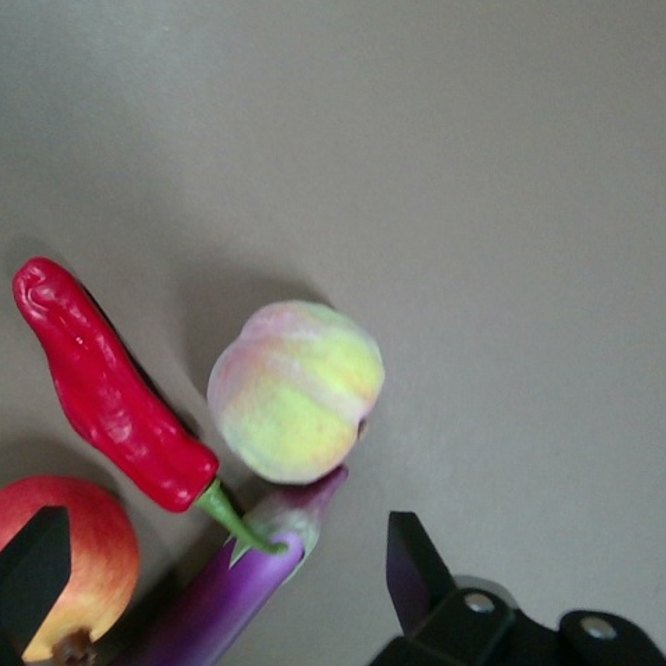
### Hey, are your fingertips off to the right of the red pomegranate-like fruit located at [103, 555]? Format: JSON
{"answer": true}

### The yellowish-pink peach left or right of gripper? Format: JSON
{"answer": "right"}

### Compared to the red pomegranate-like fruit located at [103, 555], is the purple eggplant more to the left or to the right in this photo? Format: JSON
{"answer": "right"}

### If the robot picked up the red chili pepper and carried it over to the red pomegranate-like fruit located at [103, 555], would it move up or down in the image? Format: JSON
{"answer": "down"}

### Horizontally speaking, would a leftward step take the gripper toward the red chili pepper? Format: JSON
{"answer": true}

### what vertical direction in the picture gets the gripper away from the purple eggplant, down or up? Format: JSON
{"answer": "up"}

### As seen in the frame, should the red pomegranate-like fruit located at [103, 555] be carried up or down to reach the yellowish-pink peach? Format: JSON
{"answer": "up"}

